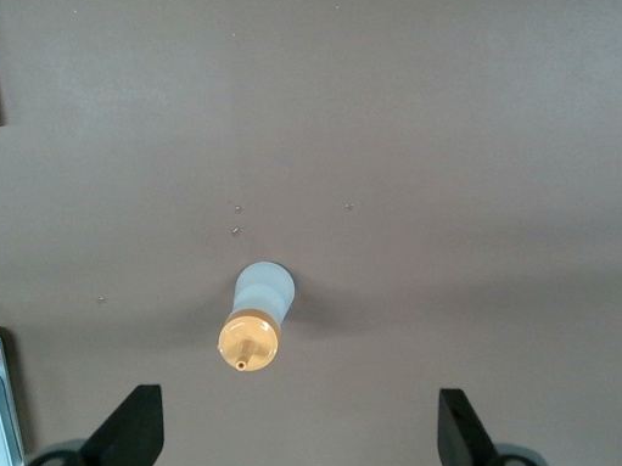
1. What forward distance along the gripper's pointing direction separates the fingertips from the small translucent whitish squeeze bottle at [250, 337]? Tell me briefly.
Something like 9.5 inches.
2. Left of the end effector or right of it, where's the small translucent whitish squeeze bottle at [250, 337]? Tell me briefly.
Looks like left.
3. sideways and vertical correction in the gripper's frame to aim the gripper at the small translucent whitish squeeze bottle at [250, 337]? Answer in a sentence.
Move the gripper 2.4 inches to the left and 2.6 inches down.
